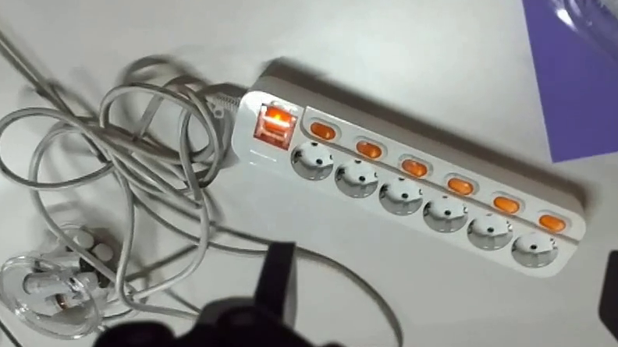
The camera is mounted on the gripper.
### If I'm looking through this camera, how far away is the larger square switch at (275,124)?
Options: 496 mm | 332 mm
496 mm

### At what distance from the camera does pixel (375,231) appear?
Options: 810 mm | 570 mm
570 mm

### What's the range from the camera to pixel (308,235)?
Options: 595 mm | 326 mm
595 mm

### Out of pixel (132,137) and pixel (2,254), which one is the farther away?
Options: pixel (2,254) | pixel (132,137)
pixel (2,254)

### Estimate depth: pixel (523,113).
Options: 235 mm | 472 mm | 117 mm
472 mm

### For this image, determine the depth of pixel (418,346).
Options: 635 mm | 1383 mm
635 mm

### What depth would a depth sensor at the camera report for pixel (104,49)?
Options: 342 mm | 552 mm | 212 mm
552 mm

